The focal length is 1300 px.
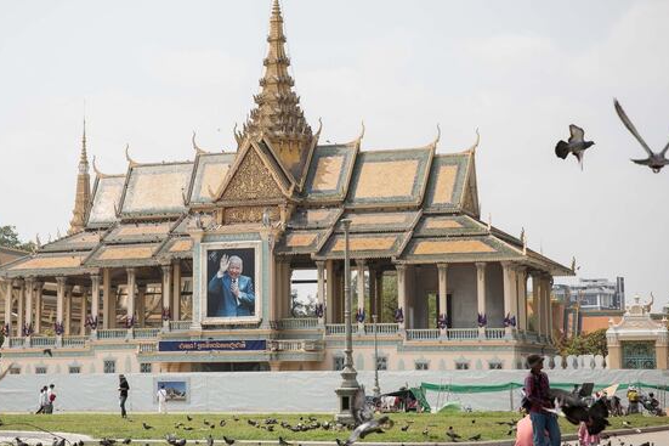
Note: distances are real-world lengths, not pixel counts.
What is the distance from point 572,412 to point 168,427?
1988 cm

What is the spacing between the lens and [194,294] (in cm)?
6123

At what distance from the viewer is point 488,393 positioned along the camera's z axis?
143ft

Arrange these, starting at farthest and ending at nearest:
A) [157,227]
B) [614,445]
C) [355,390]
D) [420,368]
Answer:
[157,227] → [420,368] → [355,390] → [614,445]

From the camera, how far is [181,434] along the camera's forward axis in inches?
1154

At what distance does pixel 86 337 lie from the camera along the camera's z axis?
6464 centimetres

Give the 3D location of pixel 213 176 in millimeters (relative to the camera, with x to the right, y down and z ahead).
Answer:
(-6378, -2421, 67870)

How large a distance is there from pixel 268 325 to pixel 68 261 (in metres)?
13.1

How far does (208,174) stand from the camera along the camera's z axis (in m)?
68.2

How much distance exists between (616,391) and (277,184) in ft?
78.9

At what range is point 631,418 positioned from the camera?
34530 millimetres

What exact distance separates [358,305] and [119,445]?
3704 cm

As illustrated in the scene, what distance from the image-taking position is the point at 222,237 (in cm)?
6122

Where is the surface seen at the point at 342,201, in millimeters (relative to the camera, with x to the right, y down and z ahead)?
(418, -1081, 64136)

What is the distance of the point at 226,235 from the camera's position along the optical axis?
201ft

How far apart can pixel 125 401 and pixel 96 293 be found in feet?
77.0

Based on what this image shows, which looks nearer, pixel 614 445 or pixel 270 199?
pixel 614 445

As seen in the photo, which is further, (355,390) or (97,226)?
(97,226)

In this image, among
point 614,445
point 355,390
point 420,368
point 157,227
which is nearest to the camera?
point 614,445

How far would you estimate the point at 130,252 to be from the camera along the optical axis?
64.7 meters

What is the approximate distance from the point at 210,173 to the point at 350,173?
8042 millimetres

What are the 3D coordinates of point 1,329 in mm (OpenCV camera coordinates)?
(-19418, 6248, 75118)
